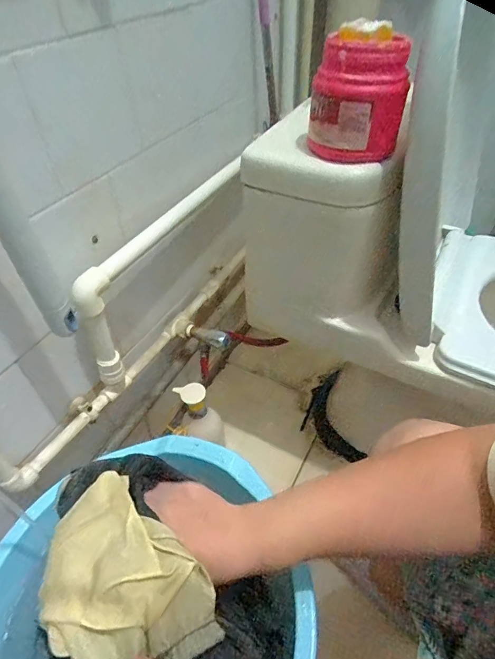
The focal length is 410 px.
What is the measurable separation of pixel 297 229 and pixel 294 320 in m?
0.16

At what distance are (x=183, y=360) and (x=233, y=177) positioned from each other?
0.41m

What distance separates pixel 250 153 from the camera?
19.22 inches

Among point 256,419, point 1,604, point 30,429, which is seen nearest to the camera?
point 1,604

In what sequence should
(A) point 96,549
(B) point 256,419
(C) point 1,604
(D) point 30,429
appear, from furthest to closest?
(B) point 256,419, (D) point 30,429, (C) point 1,604, (A) point 96,549

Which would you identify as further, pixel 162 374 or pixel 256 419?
pixel 256 419

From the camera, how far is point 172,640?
193mm

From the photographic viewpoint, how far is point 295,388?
3.527ft

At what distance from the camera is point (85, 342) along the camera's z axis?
60.4 cm

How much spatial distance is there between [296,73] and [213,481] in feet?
2.83

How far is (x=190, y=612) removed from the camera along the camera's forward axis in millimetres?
205

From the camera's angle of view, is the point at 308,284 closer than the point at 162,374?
Yes

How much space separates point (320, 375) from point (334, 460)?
222 millimetres

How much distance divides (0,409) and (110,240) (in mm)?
272

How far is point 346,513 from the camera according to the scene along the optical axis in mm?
330

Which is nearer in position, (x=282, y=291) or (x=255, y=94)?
(x=282, y=291)

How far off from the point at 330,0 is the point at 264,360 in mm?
807

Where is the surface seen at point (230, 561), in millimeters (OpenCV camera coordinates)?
(-13, 186, 324)

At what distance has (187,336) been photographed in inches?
29.93

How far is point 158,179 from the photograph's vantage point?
81.1 cm

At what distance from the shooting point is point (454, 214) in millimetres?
698

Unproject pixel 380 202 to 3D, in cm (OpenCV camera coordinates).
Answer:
(15.2, -14.5, 46.1)

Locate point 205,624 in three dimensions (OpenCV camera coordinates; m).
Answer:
(-0.021, 0.147, 0.202)
